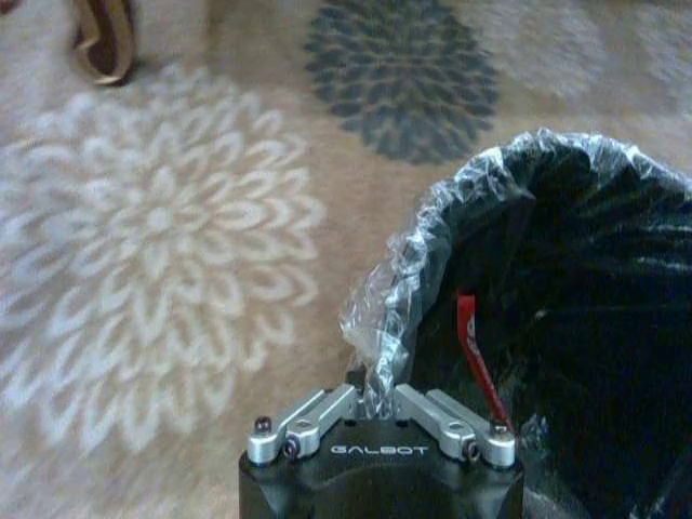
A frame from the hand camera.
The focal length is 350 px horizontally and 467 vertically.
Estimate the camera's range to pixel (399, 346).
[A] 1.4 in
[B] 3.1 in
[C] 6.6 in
[C]
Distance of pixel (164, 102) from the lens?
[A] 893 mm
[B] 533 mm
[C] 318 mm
[B]
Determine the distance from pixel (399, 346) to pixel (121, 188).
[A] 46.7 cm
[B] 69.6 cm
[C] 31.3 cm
[A]
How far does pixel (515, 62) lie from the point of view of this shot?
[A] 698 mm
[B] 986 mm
[A]
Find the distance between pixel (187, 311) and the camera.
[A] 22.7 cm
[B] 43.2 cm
[B]
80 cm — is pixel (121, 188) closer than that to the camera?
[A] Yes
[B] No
[A]
